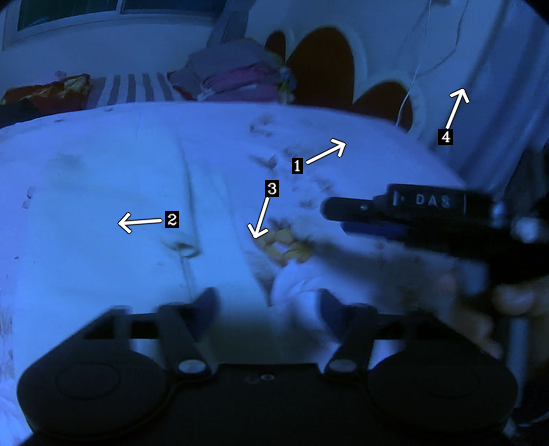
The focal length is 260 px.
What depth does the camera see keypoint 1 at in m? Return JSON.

{"result_m": 0.532}

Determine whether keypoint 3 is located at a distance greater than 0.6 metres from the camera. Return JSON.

{"result": false}

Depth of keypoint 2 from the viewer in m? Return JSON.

{"result_m": 0.228}

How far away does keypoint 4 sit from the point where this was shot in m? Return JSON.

{"result_m": 0.690}

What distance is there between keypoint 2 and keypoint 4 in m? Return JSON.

{"result_m": 1.194}

